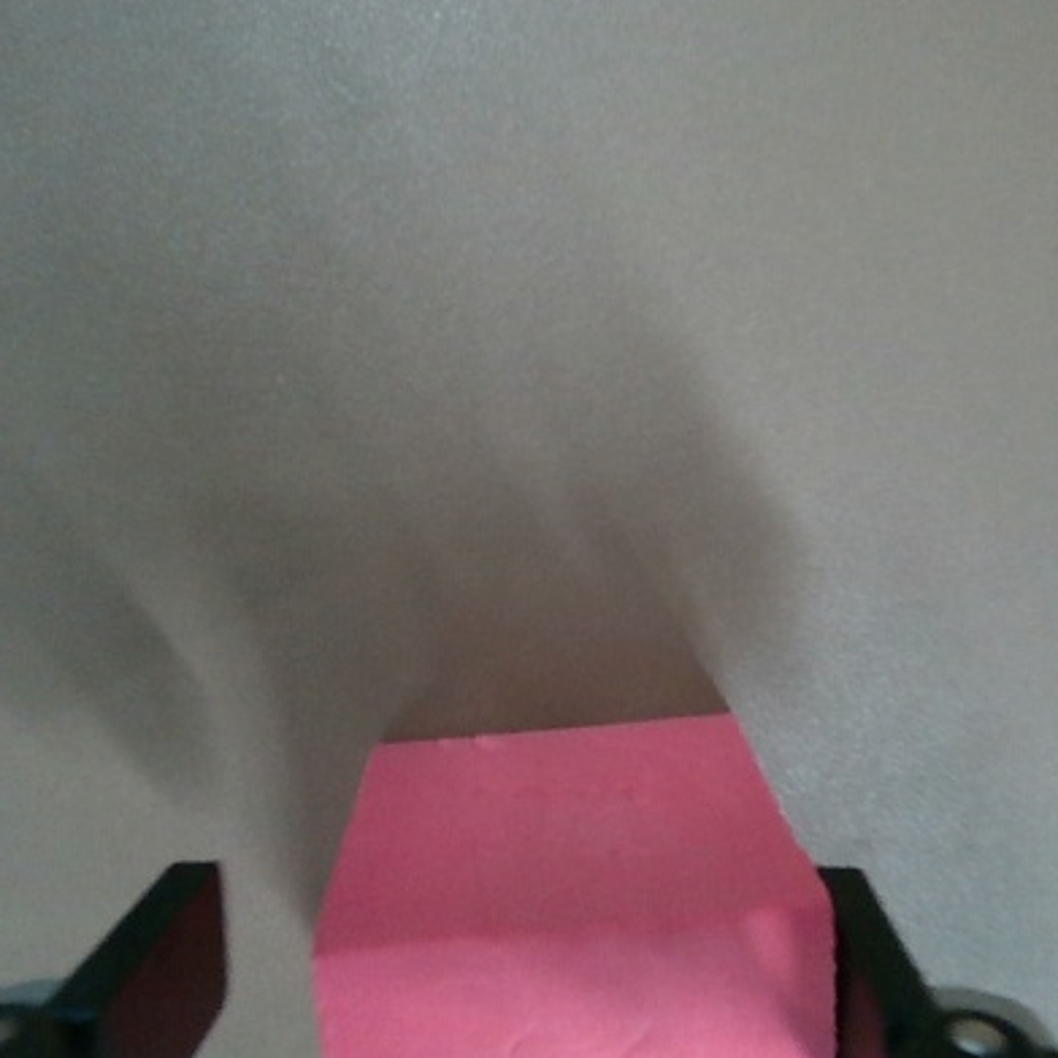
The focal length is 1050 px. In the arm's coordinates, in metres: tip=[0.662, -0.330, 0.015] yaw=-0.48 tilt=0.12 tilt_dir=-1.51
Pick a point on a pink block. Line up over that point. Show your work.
Pink block: pixel (577, 929)
Going straight down, the gripper lands at: (516, 930)
Gap right in the picture ≈ 0.007 m
Gap up in the picture ≈ 0.025 m
Picture right, in the arm's axes = (cos(yaw), sin(yaw)) = (cos(-0.48), sin(-0.48)) = (0.887, -0.462)
Picture up, in the arm's axes = (-sin(yaw), cos(yaw)) = (0.462, 0.887)
Move = gap right · picture right + gap up · picture up = 0.007 · (0.887, -0.462) + 0.025 · (0.462, 0.887) = (0.018, 0.019) m
Goal = tip + move = (0.662, -0.330) + (0.018, 0.019) = (0.680, -0.311) m
Distance to move = √(0.018² + 0.019²) = 0.026 m
Lined up already (within 0.02 m)? 0.026 ≥ 0.02, so no
